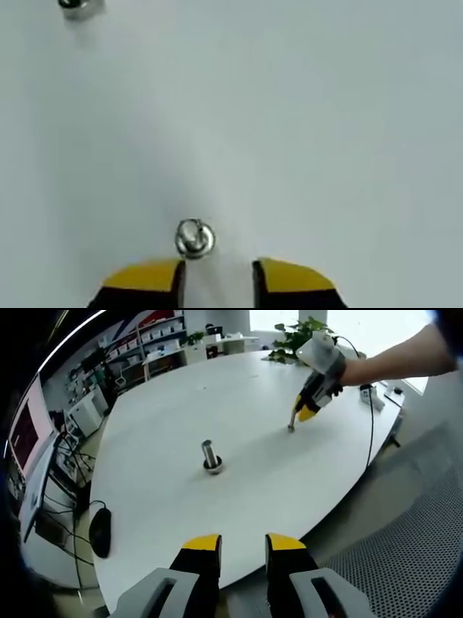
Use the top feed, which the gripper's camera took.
### Can you estimate how wide the washer at pixel 195,240 actually is, in mm? Return JSON.
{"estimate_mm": 22}

### Say the depth of the washer at pixel 195,240. Measure in mm. Return JSON.
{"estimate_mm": 156}

